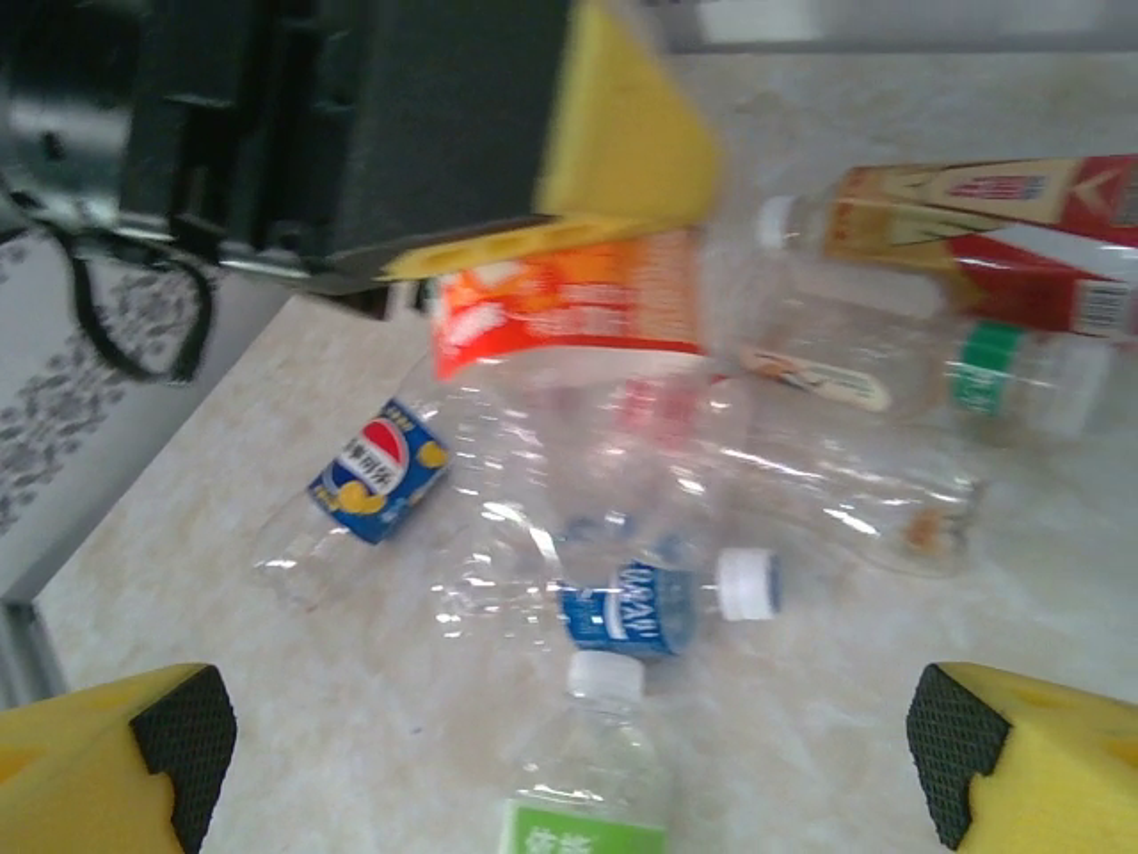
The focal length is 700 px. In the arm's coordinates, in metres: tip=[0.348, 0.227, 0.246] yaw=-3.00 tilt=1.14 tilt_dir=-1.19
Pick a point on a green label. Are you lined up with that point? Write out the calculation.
Green label: at (982, 374)
Where the gripper would land if it went straight down: (849, 853)
Offset right in the picture ≈ 0.098 m
Offset up in the picture ≈ 0.161 m
Picture right, in the arm's axes = (cos(yaw), sin(yaw)) = (cos(-3.00), sin(-3.00)) = (-0.990, -0.141)
Picture up, in the arm's axes = (-sin(yaw), cos(yaw)) = (0.141, -0.990)
Move = offset right · picture right + offset up · picture up = 0.098 · (-0.990, -0.141) + 0.161 · (0.141, -0.990) = (-0.074, -0.173) m
Goal = tip + move = (0.348, 0.227) + (-0.074, -0.173) = (0.274, 0.054) m
Distance to move = √((-0.074)² + (-0.173)²) = 0.188 m
Lined up (within 0.02 m)? 0.188 ≥ 0.02, so no
